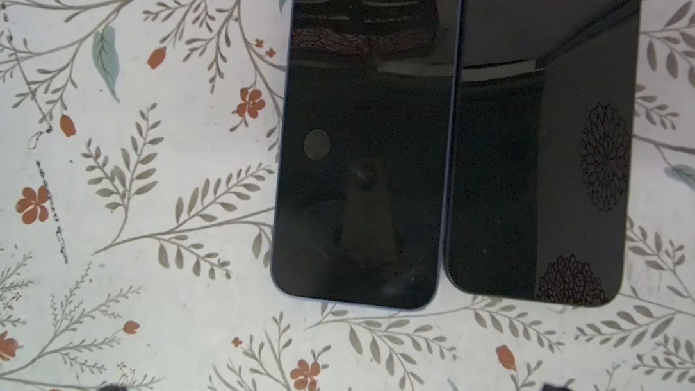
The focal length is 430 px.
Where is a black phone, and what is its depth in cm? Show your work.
Location: (372, 24)
Edge pixels: (284, 113), (448, 126)
Apparent size = sqrt((448 - 284)^2 + (126 - 113)^2) = 165 px
True size: about 7.1 cm
Depth = focal length * true size / apparent size = 430 * 7.1 / 165 = 18.5 cm
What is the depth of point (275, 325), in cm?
19.0
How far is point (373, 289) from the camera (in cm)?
18.2
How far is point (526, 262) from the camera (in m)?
0.179
